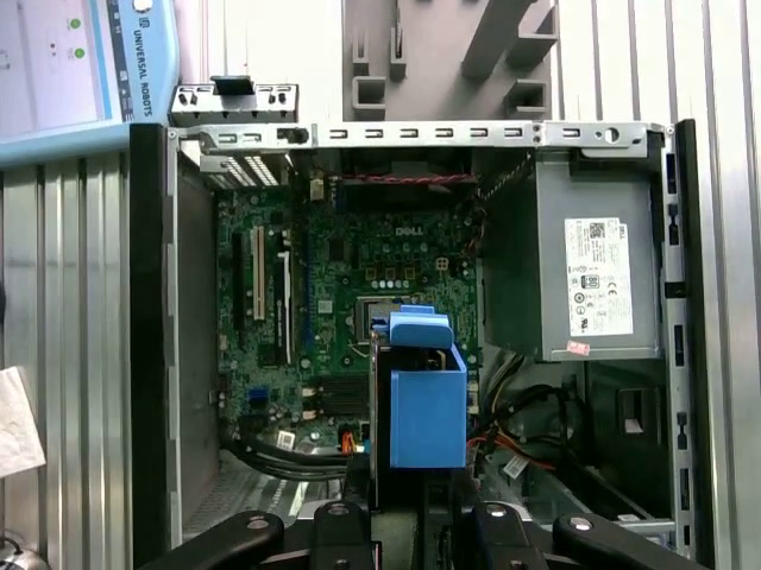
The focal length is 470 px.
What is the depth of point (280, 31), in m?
0.47
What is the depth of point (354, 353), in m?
0.44
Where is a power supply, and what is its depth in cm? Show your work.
Position in the image: (570, 273)
Edges: (570, 153), (573, 357)
Apparent size = √((573 − 570)² + (357 − 153)²) = 204 px
Real size ≈ 13.5 cm
Depth = focal length × real size / apparent size = 470 × 13.5 / 204 = 31.1 cm
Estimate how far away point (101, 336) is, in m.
0.45
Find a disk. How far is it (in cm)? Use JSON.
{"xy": [427, 404], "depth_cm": 12.0}
